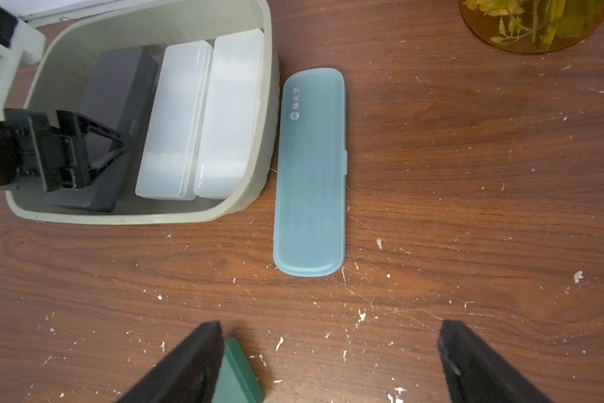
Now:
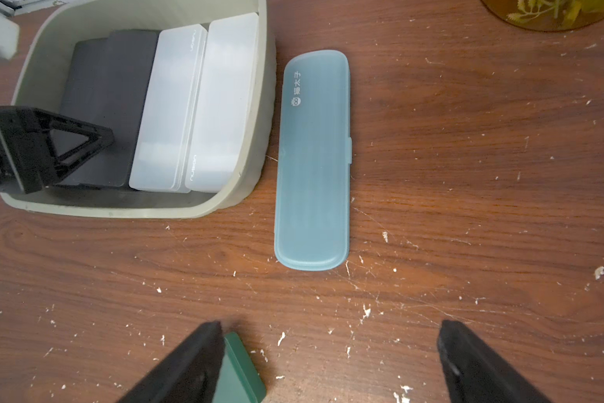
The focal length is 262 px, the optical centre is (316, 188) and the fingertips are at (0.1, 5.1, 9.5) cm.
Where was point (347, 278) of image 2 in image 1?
[343, 284]
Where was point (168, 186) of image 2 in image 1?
[174, 194]
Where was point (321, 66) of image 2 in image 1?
[319, 82]
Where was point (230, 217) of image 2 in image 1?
[230, 225]
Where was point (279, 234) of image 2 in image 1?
[278, 241]
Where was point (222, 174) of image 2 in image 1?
[231, 180]
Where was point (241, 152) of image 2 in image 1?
[250, 158]
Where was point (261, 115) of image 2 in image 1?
[267, 124]
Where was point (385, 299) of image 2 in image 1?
[379, 303]
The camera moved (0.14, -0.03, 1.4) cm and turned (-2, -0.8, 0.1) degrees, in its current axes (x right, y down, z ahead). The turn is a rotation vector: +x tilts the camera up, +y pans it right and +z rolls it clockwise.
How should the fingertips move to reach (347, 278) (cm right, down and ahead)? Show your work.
In image 1: (343, 284)
Lens distortion: small
Corrected for the turn = (343, 284) rotated by (2, 0.8, -0.1) degrees = (347, 274)
Shift in y = 274 - 278 = -4 px, too small to triangulate
Estimated depth ~ 25.5 cm
Right of the camera ~ 3.0 cm
Down from the camera ~ 8.2 cm
Offset = (right, down, depth) - fingertips = (3.0, 8.2, 25.5) - (0.1, 5.1, 9.5) = (2.9, 3.1, 16.0) cm
Between the fingers? no
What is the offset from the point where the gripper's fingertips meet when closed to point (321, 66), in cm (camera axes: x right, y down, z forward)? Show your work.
In image 1: (319, 82)
Lens distortion: small
Corrected for the turn = (319, 82) rotated by (2, 0.8, -0.1) degrees = (323, 71)
Shift in y = 71 - 66 = 5 px, too small to triangulate
Estimated depth ~ 28.2 cm
Right of the camera ~ 0.6 cm
Down from the camera ~ -12.3 cm
Offset = (right, down, depth) - fingertips = (0.6, -12.3, 28.2) - (0.1, 5.1, 9.5) = (0.5, -17.4, 18.7) cm
Between the fingers? no
